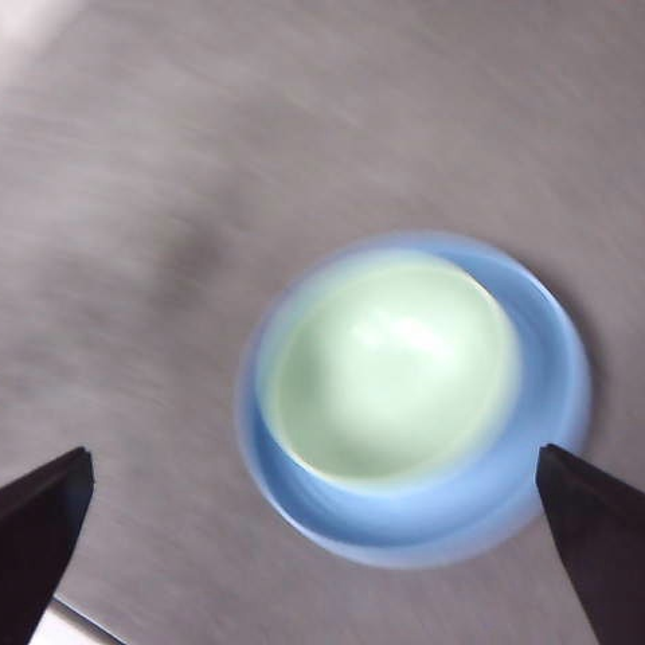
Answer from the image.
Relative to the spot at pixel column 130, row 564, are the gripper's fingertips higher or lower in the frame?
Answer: In the frame, the gripper's fingertips appear higher than the spot at pixel column 130, row 564.
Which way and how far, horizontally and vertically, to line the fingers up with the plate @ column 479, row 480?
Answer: Adjust 0.091 metres right and 0.132 metres down.
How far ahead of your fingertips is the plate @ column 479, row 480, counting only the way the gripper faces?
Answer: Close to 0.177 metres.
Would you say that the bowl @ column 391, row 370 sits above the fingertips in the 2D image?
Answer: Yes.
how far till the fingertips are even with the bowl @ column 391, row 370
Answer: I'd say 0.242 metres.
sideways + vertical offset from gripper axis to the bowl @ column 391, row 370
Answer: Shift 0.049 metres right and 0.096 metres down.
